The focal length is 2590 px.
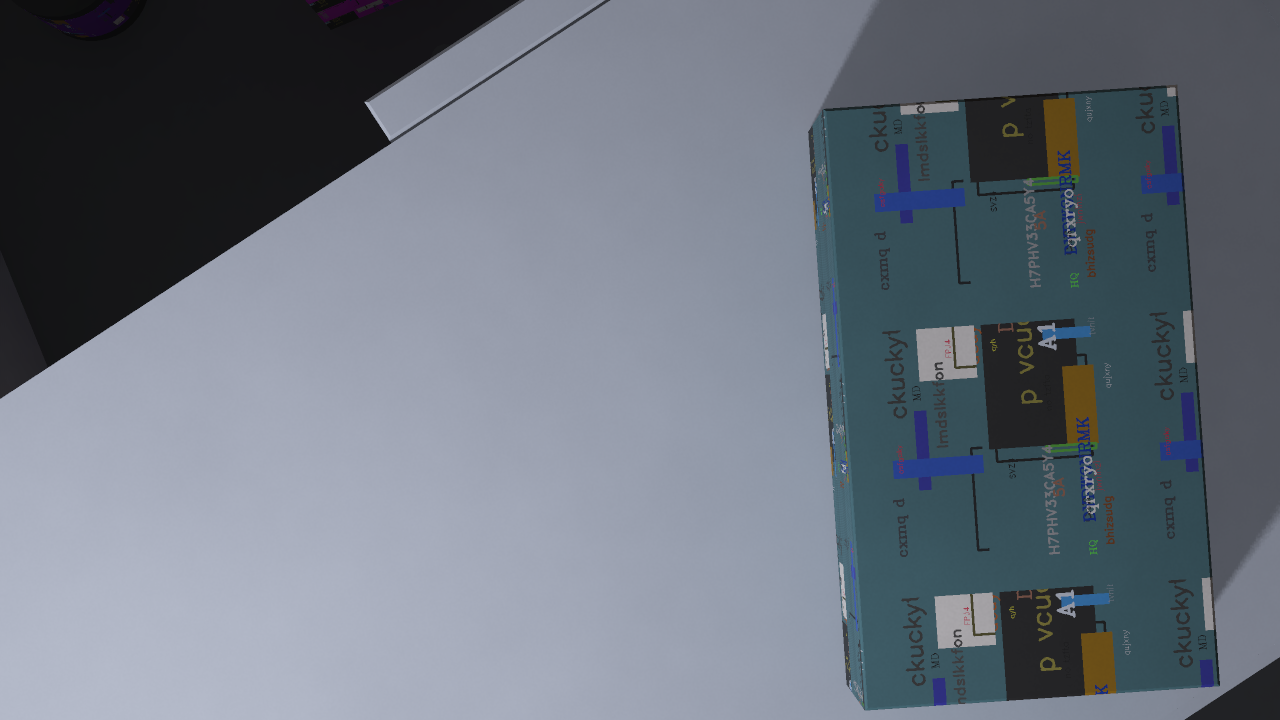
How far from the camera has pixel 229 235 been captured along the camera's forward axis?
1.379 m

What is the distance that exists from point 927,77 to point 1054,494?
140 millimetres

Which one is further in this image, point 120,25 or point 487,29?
point 120,25

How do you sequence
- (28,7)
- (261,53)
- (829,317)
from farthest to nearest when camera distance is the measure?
(261,53)
(28,7)
(829,317)

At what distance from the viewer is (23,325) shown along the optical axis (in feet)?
4.458

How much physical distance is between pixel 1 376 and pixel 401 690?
21.97 inches

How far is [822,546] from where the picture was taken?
2.533 feet

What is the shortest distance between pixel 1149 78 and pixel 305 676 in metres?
0.308

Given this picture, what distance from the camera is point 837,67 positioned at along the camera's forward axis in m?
0.774

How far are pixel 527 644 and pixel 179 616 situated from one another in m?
0.104

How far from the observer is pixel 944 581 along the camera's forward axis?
27.86 inches

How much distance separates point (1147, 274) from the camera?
0.709 m

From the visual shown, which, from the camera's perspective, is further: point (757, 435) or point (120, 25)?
point (120, 25)

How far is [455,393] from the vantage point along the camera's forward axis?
30.41 inches

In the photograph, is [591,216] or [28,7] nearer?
[591,216]

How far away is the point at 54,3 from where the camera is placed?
50.53 inches

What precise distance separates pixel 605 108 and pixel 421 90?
5.5cm

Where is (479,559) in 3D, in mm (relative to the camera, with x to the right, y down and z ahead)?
(-48, 59, 772)

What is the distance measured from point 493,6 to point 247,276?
2.069 feet

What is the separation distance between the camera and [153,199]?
4.526 feet

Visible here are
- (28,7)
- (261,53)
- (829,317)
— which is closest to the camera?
(829,317)

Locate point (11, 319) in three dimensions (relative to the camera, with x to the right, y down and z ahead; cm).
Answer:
(-32.4, -2.1, 133.7)

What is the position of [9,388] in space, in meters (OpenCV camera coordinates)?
(-0.309, 0.014, 1.273)
